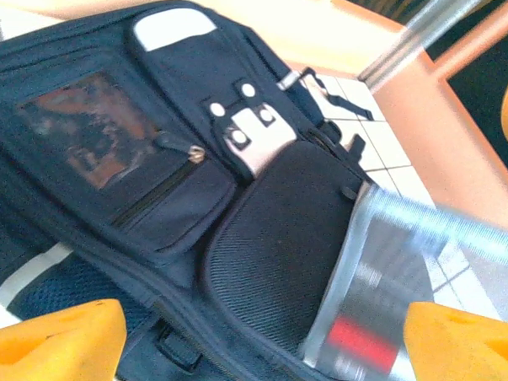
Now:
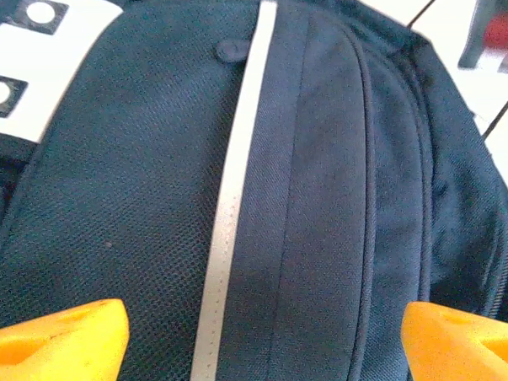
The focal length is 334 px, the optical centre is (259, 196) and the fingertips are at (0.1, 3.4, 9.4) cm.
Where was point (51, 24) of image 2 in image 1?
[268, 123]
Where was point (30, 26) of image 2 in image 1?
[259, 118]
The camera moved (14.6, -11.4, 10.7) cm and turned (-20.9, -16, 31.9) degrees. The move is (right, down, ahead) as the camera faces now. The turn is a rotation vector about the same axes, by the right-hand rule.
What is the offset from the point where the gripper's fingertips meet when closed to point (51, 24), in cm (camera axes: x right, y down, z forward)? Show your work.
Same point in image 1: (268, 123)
Lens distortion: small
Without the rotation = (268, 123) rotated by (20.9, 16, -31.9) degrees = (282, -42)
Parallax in x = 282 - 51 = 231 px
Pixels from centre = 282 - 259 = 23 px
Depth = (focal length * move right - pixels from centre * move ahead) / parallax = (334 * 14.6 - 23 * 10.7) / 231 = (4876.4 - 246.1) / 231 = 4630.3 / 231 = 20.0 cm
Right of the camera ≈ -12.6 cm
Down from the camera ≈ -10.4 cm
From the fingertips = (right, down, depth) - fingertips = (-12.6, -10.4, 20.0) - (0.1, 3.4, 9.4) = (-12.7, -13.8, 10.6) cm
Between the fingers? no
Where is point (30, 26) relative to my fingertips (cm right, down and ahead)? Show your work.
Same point in image 1: (259, 118)
Lens distortion: small
Without the rotation = (259, 118) rotated by (20.9, 16, -31.9) degrees = (270, -40)
Parallax in x = 270 - 30 = 240 px
Pixels from centre = 270 - 259 = 11 px
Depth = (focal length * move right - pixels from centre * move ahead) / parallax = (334 * 14.6 - 11 * 10.7) / 240 = (4876.4 - 117.7) / 240 = 4758.7 / 240 = 19.8 cm
Right of the camera ≈ -13.7 cm
Down from the camera ≈ -10.2 cm
From the fingertips = (right, down, depth) - fingertips = (-13.7, -10.2, 19.8) - (0.1, 3.4, 9.4) = (-13.8, -13.6, 10.4) cm
Between the fingers? no
